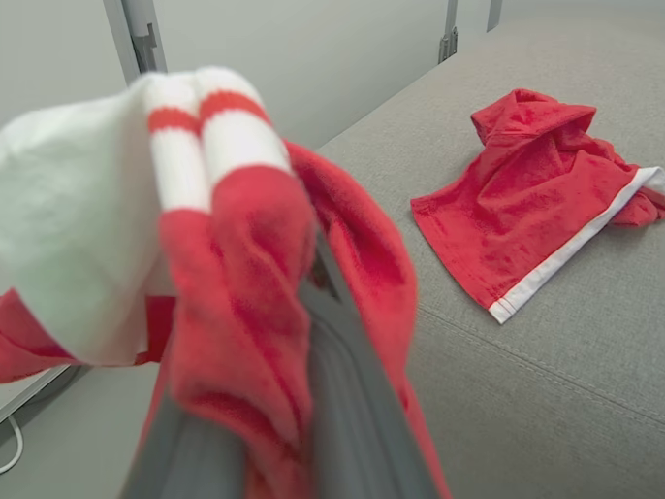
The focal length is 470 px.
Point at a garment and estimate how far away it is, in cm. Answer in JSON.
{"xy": [548, 185], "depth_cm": 40.9}
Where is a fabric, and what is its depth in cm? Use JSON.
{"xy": [613, 465], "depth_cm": 32.9}
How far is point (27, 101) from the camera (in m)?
0.577
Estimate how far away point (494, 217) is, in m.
0.433
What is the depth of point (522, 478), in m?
0.382
